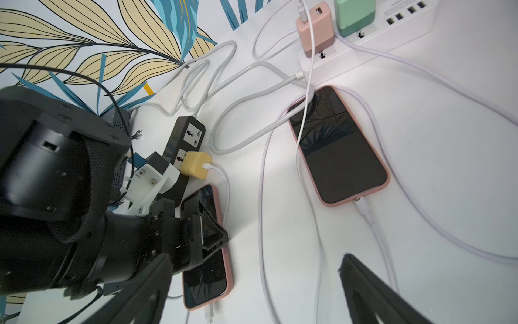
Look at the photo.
The along-axis distance from the fingertips to the yellow charger located at x=195, y=165 works out to 20.7 cm.
The Euclidean distance from the gripper fingertips to the black strip located at x=187, y=140 is 28.4 cm.
The side offset from the fingertips to the yellow charger located at x=195, y=165 works out to 10.3 cm left.
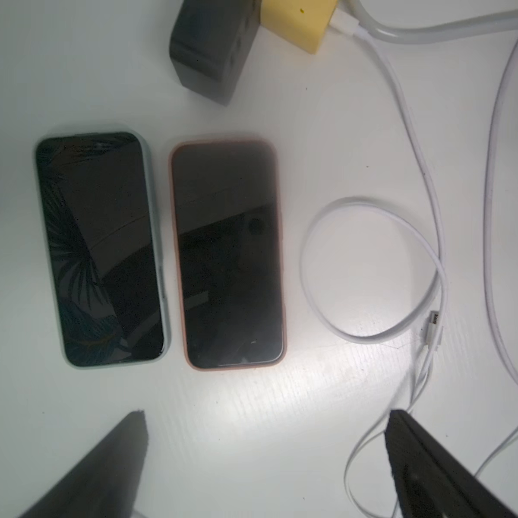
The along-axis distance from the fingertips to the pale green case located at x=100, y=249 works out to 11.4 cm.
The side offset from the fingertips to the pale green case located at x=100, y=249 works out to 11.0 cm left.
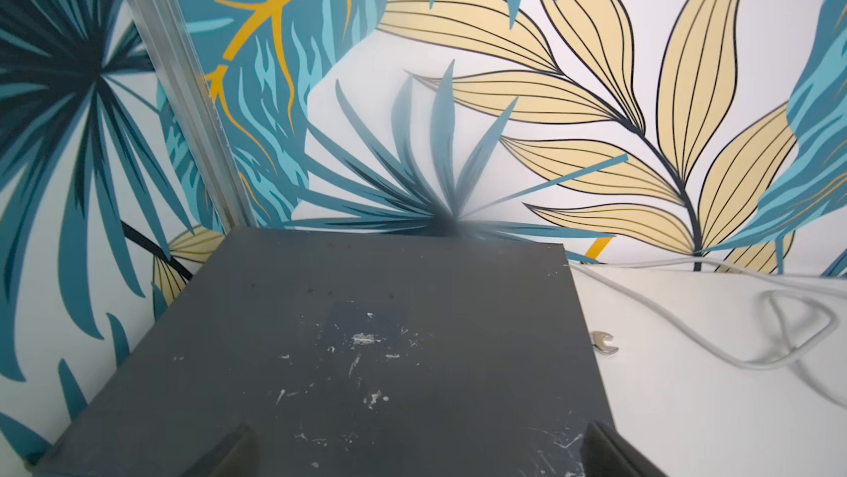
The along-axis distance from the fingertips to the dark network switch located at x=356, y=362 works out to 16.4 cm.
The side offset from the fingertips to the dark network switch located at x=356, y=362 works out to 5.7 cm left.
